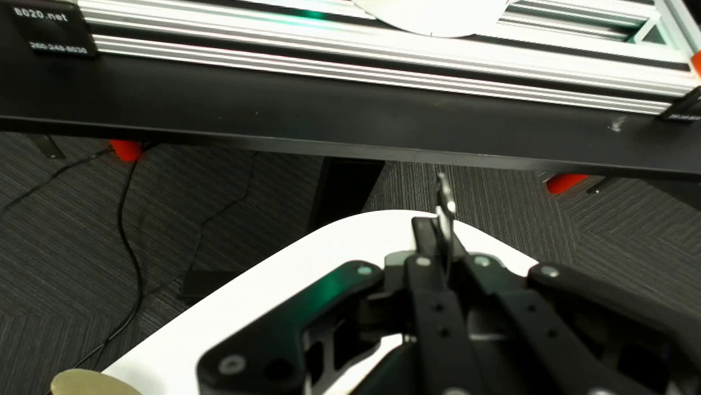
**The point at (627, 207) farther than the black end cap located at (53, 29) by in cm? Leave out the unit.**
115.4

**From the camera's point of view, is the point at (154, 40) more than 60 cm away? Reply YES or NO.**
NO.

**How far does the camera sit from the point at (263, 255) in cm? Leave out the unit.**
111.1

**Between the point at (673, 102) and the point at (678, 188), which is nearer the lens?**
point at (673, 102)

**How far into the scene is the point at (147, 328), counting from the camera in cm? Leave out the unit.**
100.4

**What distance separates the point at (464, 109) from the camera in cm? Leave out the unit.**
30.8

